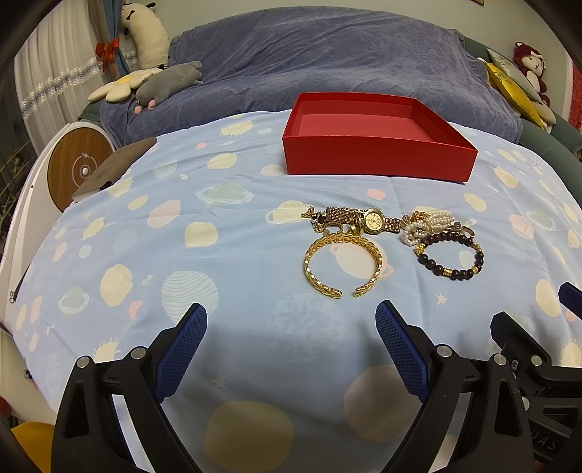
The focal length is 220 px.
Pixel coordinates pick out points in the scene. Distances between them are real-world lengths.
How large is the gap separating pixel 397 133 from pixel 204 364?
0.408m

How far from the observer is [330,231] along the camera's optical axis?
0.192m

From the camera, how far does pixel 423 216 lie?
0.615 ft

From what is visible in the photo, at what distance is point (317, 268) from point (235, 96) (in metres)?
0.891

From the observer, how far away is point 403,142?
0.203 m

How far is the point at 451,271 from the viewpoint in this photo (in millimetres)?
146

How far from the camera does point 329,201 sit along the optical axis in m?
0.217

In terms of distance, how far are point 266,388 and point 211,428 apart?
4.6 centimetres

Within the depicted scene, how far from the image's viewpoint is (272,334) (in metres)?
0.137

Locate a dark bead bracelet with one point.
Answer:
(451, 271)

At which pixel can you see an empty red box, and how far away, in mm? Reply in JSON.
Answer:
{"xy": [378, 156], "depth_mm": 223}

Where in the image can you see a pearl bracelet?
(427, 226)

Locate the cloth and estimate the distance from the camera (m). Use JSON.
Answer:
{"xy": [182, 255], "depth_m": 0.189}

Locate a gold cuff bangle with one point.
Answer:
(315, 271)

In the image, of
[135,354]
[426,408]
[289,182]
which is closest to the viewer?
[426,408]

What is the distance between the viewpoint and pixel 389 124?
1.132 feet

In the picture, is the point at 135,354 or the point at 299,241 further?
the point at 299,241

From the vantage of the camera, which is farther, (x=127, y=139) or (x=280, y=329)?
(x=127, y=139)

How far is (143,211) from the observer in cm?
24.5

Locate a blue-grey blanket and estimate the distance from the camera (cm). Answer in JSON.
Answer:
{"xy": [327, 62], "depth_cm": 87.7}

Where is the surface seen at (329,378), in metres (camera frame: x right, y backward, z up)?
(0.022, -0.115, -0.079)

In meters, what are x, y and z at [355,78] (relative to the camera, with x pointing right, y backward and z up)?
(0.256, -0.708, 0.673)

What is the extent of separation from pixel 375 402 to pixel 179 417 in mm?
121
